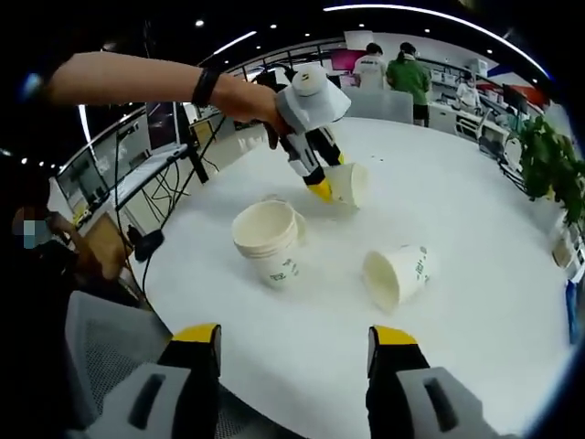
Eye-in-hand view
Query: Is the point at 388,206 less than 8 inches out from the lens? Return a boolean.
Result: false
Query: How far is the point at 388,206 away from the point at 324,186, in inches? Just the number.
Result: 5.8
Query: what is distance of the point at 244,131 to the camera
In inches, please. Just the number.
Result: 172.8
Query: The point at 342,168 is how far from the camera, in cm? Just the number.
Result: 28.0
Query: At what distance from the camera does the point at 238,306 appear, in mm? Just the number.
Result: 248
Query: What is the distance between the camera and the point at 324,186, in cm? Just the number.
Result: 28.5
